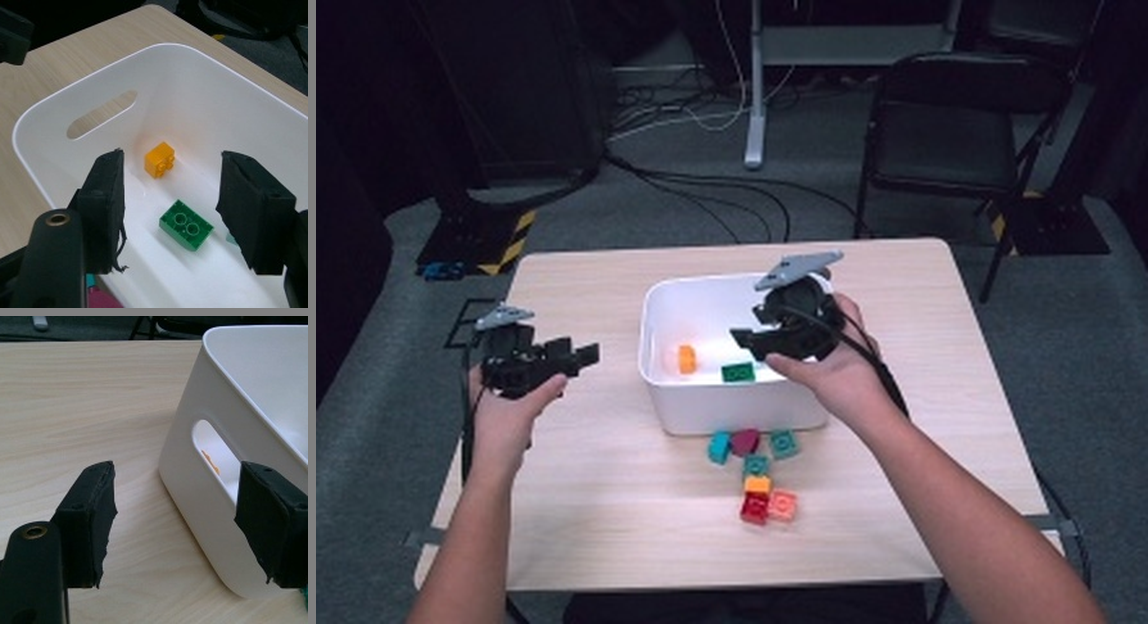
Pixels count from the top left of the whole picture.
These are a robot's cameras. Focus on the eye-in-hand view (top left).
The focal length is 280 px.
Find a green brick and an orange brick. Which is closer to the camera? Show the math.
Green brick: pixel (186, 225), depth ≈ 28.6 cm
Orange brick: pixel (161, 158), depth ≈ 32.0 cm
Depths: 28.6 < 32.0
Closer: green brick
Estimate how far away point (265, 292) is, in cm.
27.1
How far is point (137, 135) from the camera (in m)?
0.337
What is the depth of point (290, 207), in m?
0.070
